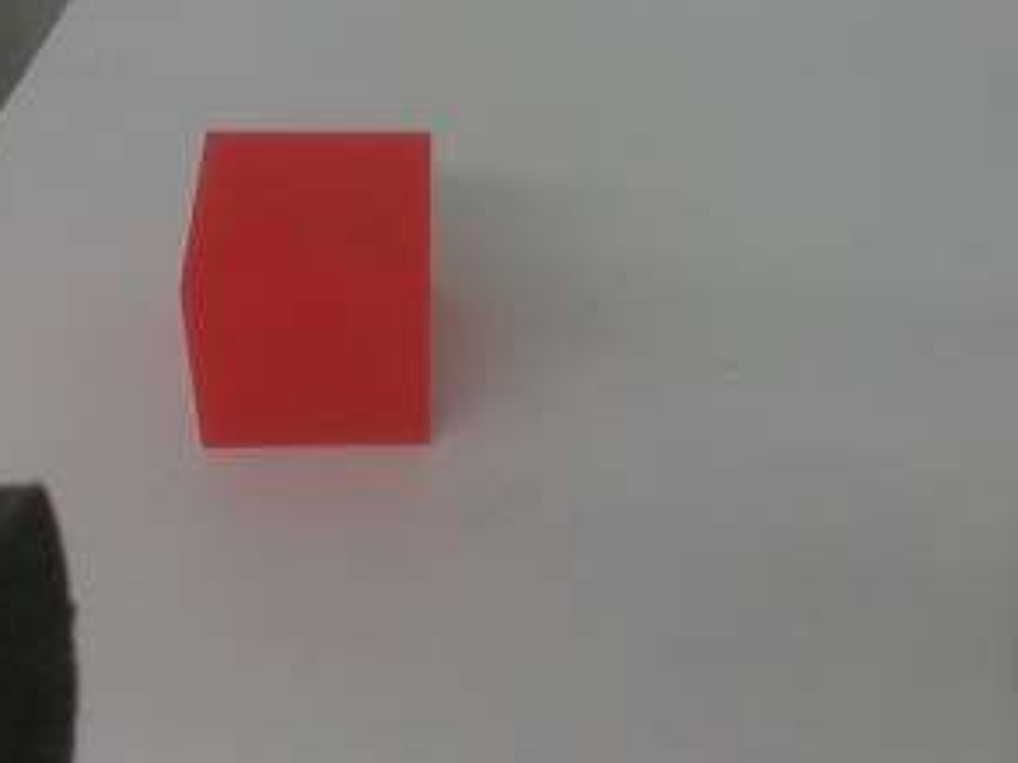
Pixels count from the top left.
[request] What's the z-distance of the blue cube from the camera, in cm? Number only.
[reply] Not in view.
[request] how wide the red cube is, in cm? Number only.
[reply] 5.0
